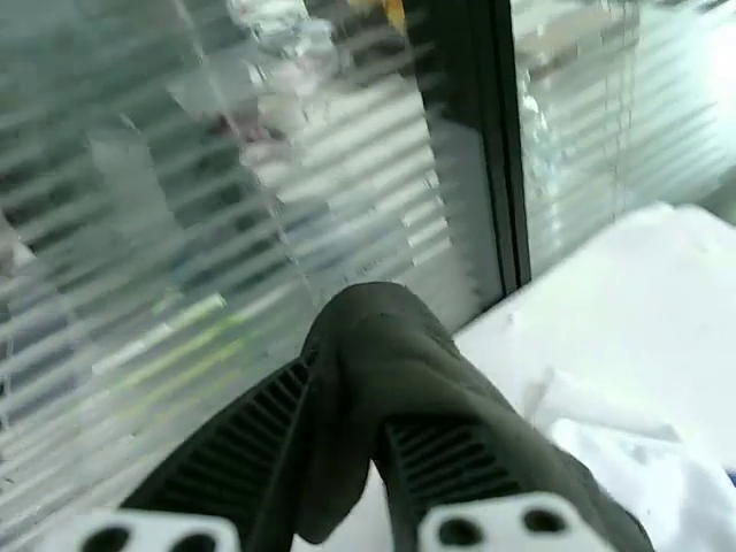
Prompt: how far away is pixel [623, 101] from the camera in this shot
(Unit: millimeters)
Response: 514

Prompt: Check which of pixel [220, 137] and pixel [248, 294] is farther from the camera.
Response: pixel [248, 294]

Prompt: Which object has the greater depth, pixel [242, 252] or pixel [623, 273]?
Response: pixel [623, 273]

Prompt: In the actual world, pixel [623, 101] is how far from pixel [220, 137]? (Unit: millimeters)
Response: 397

Prompt: depth of pixel [419, 113]
(Unit: millimeters)
Response: 411

Prompt: Taking depth into account, what's the distance between pixel [242, 252] and pixel [419, 113]? (Unit: millimeters)
Response: 176

Prompt: Given 800 mm, is pixel [714, 388] nearer the camera than that? Yes or no?
Response: Yes.

